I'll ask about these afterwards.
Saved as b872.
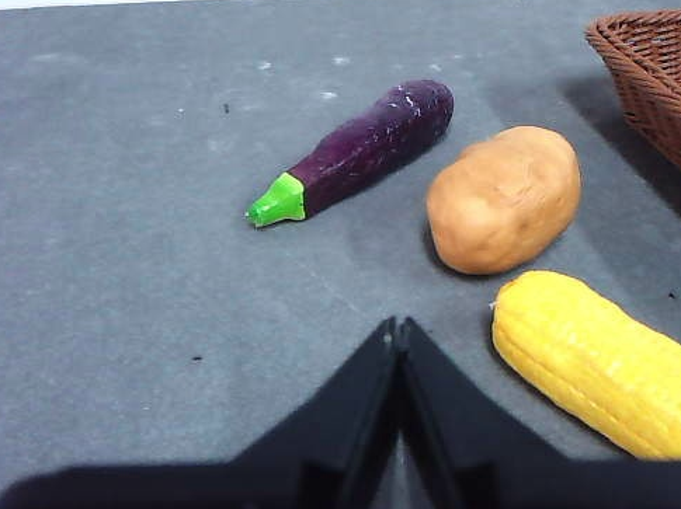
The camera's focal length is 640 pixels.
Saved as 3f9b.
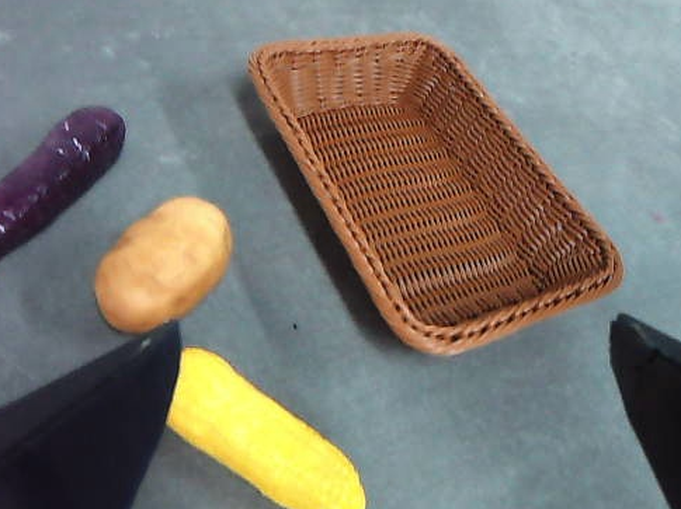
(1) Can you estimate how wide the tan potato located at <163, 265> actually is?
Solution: About 60 millimeters
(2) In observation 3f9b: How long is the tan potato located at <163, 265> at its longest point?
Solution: About 91 millimeters
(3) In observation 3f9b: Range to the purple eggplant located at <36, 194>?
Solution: About 401 millimeters
